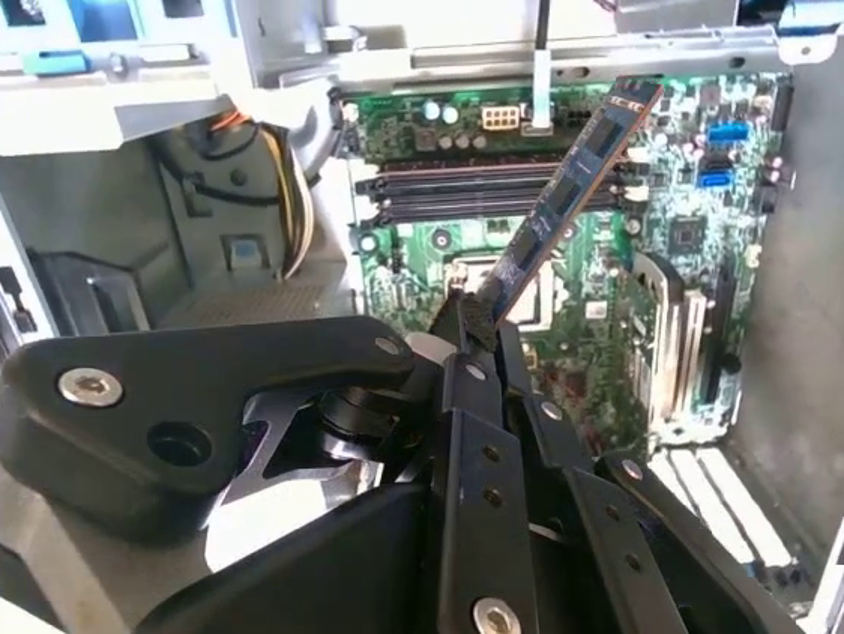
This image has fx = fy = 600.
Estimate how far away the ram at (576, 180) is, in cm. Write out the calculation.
Physical span ≈ 7.0 cm
Edges: (485, 320), (643, 79)
Apparent span = √((643 - 485)² + (320 - 79)²) = 288 px
Distance from the camera = focal length · physical span / apparent span = 600 · 7.0 / 288 = 14.6 cm
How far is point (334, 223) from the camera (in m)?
0.36
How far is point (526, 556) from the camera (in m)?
0.07
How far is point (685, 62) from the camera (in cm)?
32.1
